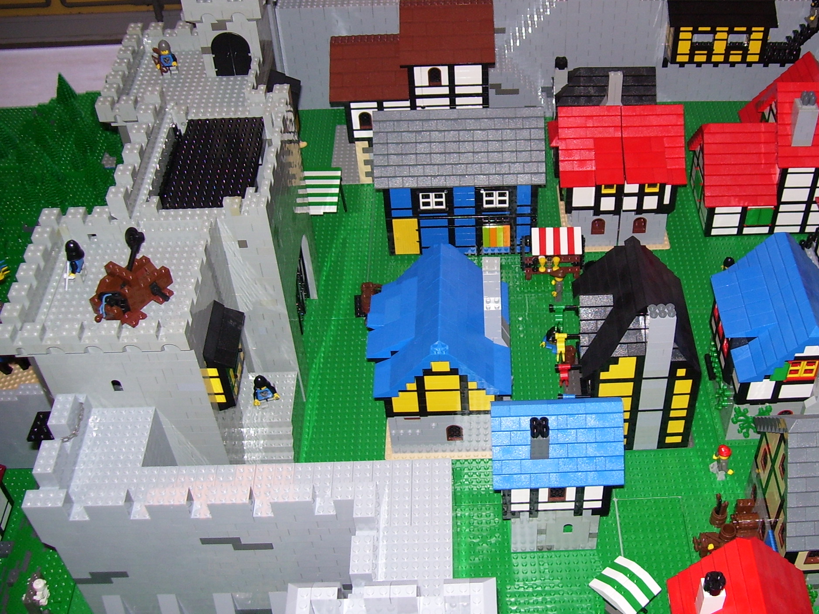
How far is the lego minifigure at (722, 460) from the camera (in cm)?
102.9
